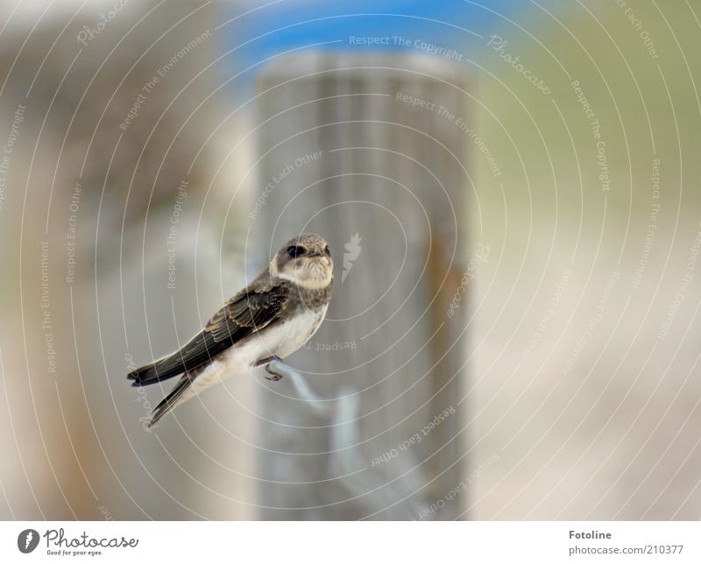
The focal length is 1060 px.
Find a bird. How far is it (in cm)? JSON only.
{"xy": [251, 324], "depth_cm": 49.2}
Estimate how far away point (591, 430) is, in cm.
53.0
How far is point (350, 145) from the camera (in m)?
0.496
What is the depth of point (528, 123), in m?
0.522
